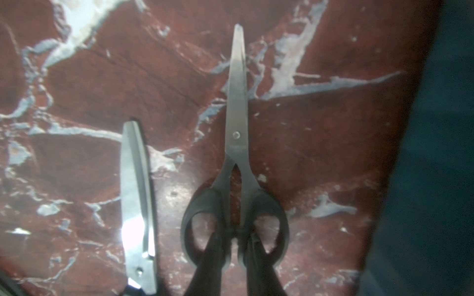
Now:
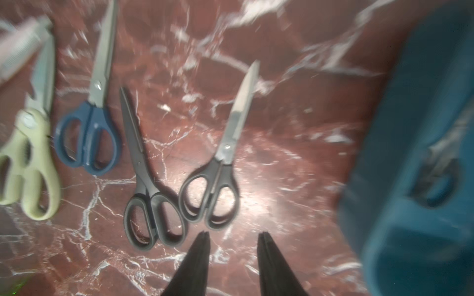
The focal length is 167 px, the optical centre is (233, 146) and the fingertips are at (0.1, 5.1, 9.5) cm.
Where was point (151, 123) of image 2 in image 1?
[12, 257]
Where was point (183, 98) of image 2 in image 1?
[39, 211]
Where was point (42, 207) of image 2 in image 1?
out of view
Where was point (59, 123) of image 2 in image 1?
out of view
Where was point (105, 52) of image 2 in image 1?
out of view
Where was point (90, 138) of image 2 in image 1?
out of view
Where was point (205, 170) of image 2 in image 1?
out of view
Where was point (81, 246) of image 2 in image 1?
out of view
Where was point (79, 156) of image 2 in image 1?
out of view
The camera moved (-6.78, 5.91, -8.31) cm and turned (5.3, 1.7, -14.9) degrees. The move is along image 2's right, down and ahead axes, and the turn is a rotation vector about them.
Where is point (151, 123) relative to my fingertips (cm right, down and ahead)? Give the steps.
In image 1: (12, 257)
Lens distortion: small
With the camera's turn undone = (12, 257) rotated by (-5.3, -1.7, 14.9) degrees = (-41, 217)
Shift in x = -41 − 151 = -192 px
Pixels from centre = -41 − 233 = -274 px
Depth = (focal length × move right − pixels from centre × move ahead) / shift = (167 × (-6.78) − (-274) × (-8.31)) / (-192) = (-1132.26 − 2276.94) / (-192) = -3409.2 / (-192) = 17.8 cm
Right of the camera ≈ -8.7 cm
Down from the camera ≈ -2.2 cm
From the fingertips = (right, down, depth) − fingertips = (-8.7, -2.2, 17.8) − (0.1, 5.1, 9.5) = (-8.8, -7.3, 8.3) cm
Would closing now pinch that exact spot? no
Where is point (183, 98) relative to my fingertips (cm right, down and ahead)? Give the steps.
In image 1: (39, 211)
Lens distortion: small
With the camera's turn undone = (39, 211) rotated by (-5.3, -1.7, 14.9) degrees = (8, 175)
Shift in x = 8 − 183 = -175 px
Pixels from centre = 8 − 233 = -225 px
Depth = (focal length × move right − pixels from centre × move ahead) / shift = (167 × (-6.78) − (-225) × (-8.31)) / (-175) = (-1132.26 − 1869.75) / (-175) = -3002.01 / (-175) = 17.2 cm
Right of the camera ≈ -5.1 cm
Down from the camera ≈ -4.5 cm
From the fingertips = (right, down, depth) − fingertips = (-5.1, -4.5, 17.2) − (0.1, 5.1, 9.5) = (-5.2, -9.6, 7.7) cm
Would closing now pinch that exact spot? no
